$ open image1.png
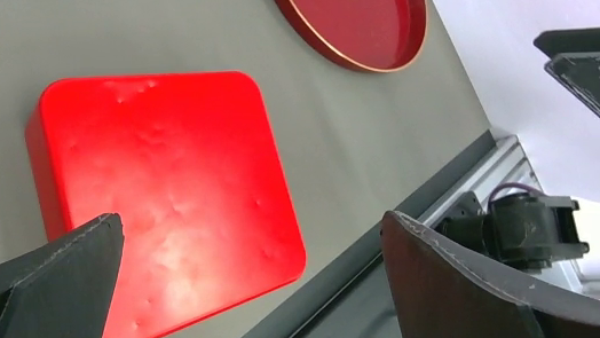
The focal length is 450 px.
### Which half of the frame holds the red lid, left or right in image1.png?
Left.

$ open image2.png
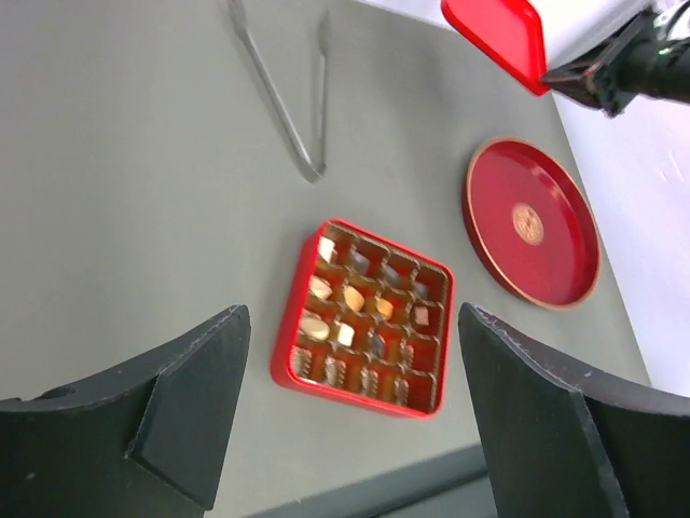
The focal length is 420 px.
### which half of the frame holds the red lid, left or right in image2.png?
Right.

